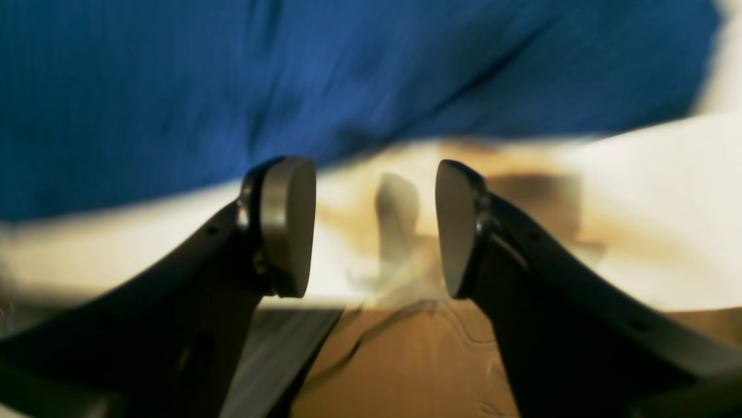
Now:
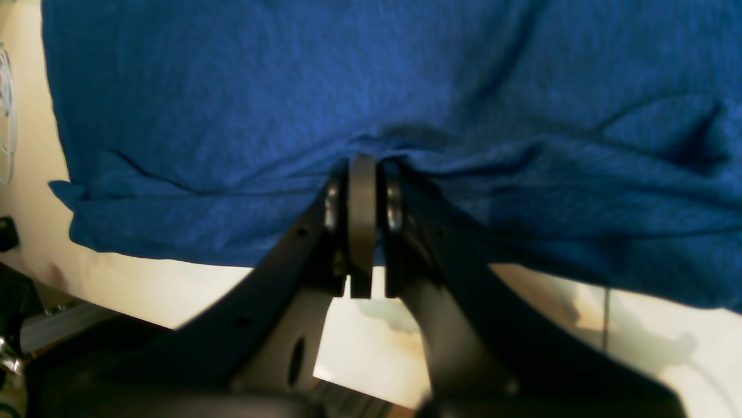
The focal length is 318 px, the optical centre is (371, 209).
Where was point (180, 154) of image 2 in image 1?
[66, 137]
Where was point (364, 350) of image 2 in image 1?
hidden
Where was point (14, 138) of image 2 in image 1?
out of view
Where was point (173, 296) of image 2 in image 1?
[92, 279]
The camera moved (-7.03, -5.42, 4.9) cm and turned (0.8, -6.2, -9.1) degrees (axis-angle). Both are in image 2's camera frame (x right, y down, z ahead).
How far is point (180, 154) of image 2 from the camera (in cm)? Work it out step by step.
Same point in image 1: (66, 137)
Lens distortion: small
Corrected for the turn = (66, 137) rotated by (-0.8, 6.2, 9.1) degrees = (140, 107)
Parallax in y = 107 - 154 = -47 px
Pixels from centre = 107 - 209 = -102 px
Depth = (focal length * move down - pixels from centre * move ahead) / parallax = (318 * (-5.42) - (-102) * 4.9) / (-47) = (-1723.56 - (-499.8)) / (-47) = -1223.76 / (-47) = 26.0 cm
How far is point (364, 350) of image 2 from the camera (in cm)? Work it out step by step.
Same point in image 1: hidden, so can't triangulate
Estimated depth: about 21.8 cm
